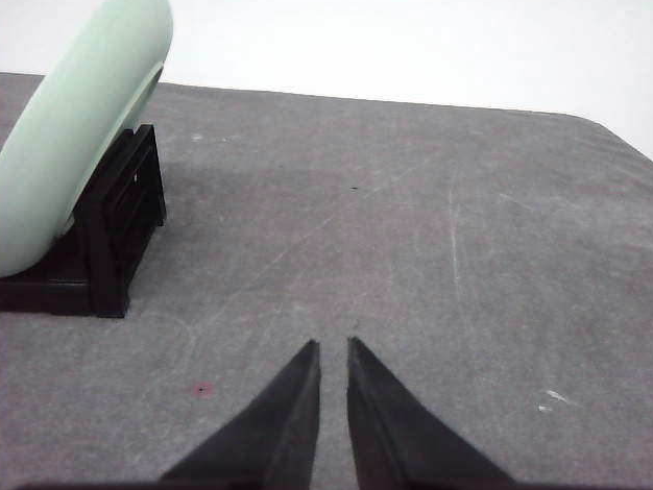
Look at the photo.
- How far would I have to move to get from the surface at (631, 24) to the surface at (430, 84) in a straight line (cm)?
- 27.7 centimetres.
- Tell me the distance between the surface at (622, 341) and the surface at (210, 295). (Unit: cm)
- 26.9 centimetres.
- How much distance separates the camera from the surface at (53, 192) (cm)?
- 21.5 centimetres.
